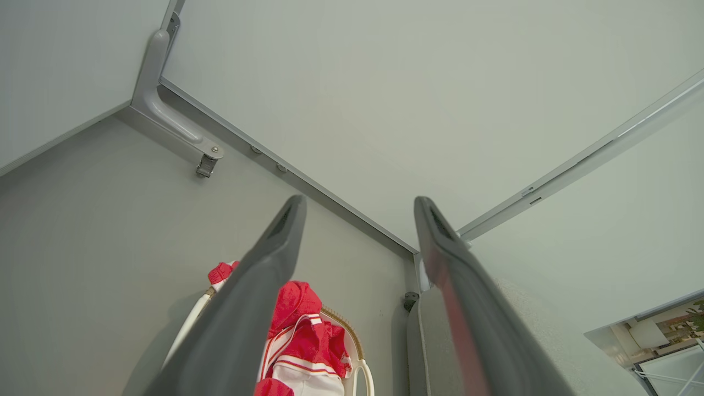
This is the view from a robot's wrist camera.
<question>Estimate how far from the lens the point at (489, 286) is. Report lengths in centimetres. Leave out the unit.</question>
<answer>7</answer>
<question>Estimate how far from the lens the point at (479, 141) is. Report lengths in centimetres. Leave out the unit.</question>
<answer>70</answer>
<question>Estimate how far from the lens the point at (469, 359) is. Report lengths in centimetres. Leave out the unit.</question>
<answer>6</answer>
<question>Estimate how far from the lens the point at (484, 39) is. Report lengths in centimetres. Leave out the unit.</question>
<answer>55</answer>
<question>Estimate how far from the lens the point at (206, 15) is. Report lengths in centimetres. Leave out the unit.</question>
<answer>55</answer>
